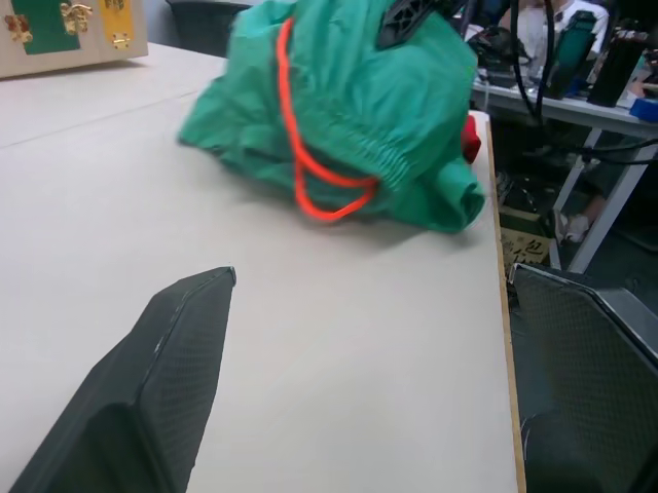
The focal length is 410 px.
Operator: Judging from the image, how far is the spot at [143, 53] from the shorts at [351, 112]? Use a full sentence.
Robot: The Euclidean distance from the spot at [143, 53] to the shorts at [351, 112] measures 49cm.
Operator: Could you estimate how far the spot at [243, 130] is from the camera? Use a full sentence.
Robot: From the viewpoint of this photo, the spot at [243, 130] is 30cm away.
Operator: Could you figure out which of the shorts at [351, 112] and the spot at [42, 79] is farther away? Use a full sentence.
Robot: Given the shorts at [351, 112] and the spot at [42, 79], the farther one from the lens is the spot at [42, 79].
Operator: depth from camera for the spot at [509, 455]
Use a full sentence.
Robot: The distance between the lens and the spot at [509, 455] is 16cm.
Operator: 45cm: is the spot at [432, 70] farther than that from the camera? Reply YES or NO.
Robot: NO.
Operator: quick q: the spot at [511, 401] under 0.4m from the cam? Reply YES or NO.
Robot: YES.
